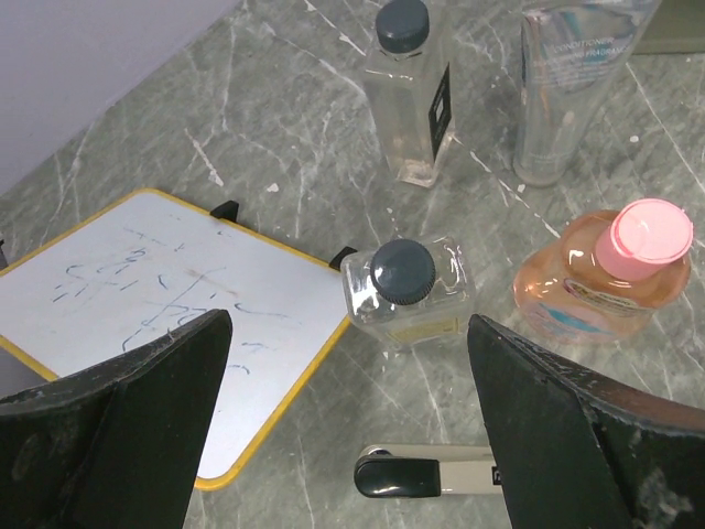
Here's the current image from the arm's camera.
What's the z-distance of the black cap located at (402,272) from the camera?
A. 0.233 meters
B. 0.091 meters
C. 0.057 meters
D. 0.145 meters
A
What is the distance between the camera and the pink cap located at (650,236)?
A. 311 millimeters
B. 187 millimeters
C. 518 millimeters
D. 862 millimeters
B
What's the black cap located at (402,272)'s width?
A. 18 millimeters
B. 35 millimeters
B
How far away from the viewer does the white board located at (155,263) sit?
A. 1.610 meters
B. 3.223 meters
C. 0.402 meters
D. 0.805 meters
C
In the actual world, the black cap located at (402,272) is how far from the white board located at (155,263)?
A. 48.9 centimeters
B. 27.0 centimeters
B
